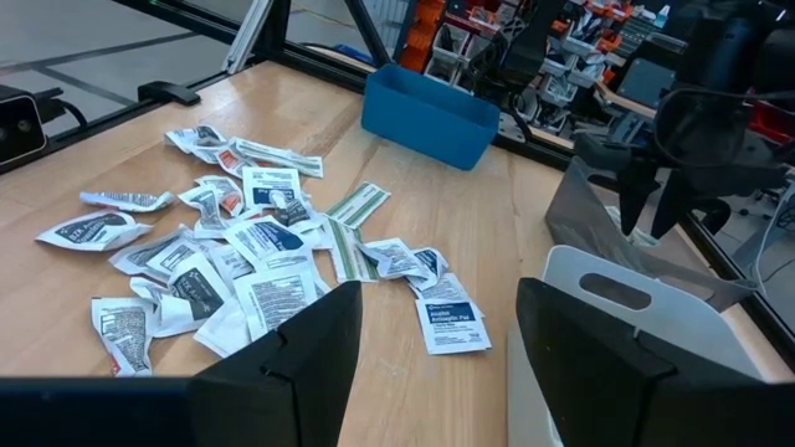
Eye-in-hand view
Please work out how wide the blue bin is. 0.176 meters
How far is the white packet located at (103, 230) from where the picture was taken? 0.274 meters
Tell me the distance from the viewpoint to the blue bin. 0.524 meters
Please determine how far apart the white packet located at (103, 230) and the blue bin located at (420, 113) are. 0.371 meters
